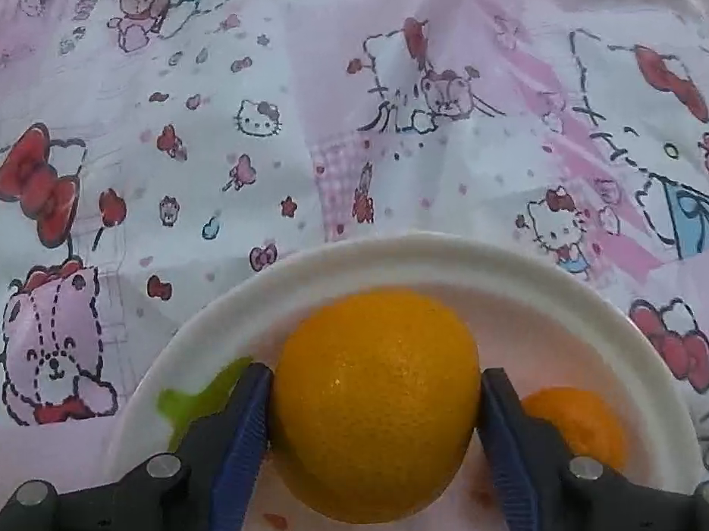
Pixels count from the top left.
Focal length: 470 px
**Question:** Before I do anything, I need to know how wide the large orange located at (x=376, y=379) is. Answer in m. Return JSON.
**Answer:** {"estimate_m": 0.049}

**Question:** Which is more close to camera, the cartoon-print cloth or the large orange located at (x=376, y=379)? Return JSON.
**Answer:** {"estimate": "large orange"}

